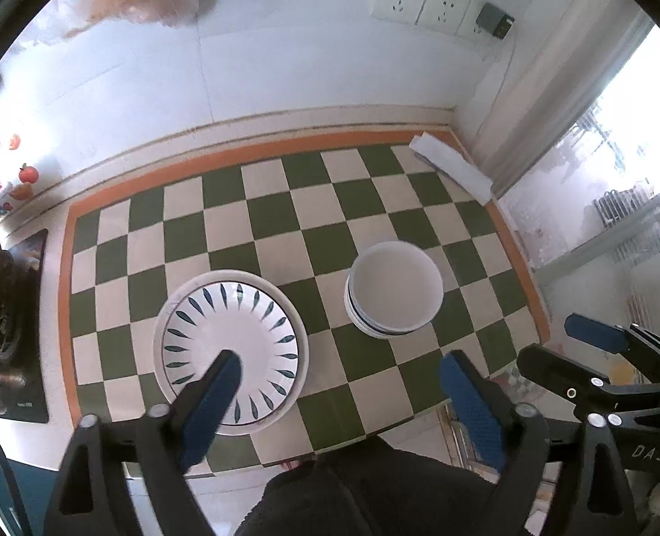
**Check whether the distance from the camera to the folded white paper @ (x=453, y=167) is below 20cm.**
No.

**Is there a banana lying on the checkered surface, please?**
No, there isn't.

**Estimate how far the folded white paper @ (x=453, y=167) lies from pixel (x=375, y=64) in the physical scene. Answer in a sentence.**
Measured point to point, pixel (x=375, y=64) and the folded white paper @ (x=453, y=167) are 27cm apart.

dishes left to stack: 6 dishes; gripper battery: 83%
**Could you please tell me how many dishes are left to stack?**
6 dishes.

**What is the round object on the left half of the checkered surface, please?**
A white plate with blue-green marks.

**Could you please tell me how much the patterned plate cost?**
Sorry, the photo can't show that.

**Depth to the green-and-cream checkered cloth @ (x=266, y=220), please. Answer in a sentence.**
The image puts the green-and-cream checkered cloth @ (x=266, y=220) at a depth of 44cm.

